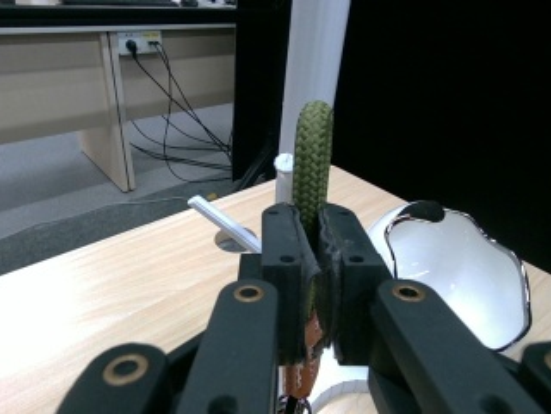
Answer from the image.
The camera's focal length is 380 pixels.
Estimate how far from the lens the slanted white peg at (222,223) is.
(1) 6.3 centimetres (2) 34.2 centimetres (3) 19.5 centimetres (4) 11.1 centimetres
(3)
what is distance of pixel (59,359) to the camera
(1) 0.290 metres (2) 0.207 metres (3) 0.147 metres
(1)
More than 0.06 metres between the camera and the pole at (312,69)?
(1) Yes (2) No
(1)
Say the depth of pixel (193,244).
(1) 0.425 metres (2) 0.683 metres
(1)
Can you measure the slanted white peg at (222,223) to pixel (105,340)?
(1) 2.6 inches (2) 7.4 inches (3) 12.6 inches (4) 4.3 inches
(2)
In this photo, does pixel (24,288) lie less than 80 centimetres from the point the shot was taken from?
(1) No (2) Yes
(2)
